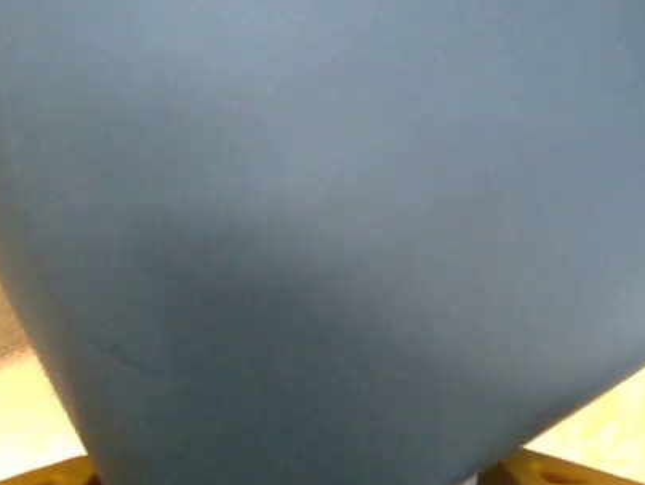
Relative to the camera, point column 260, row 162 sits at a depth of 2.8 inches.
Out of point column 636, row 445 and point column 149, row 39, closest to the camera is point column 149, row 39.
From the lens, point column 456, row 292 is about 3.1 inches away.
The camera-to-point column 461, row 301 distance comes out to 3.1 inches.
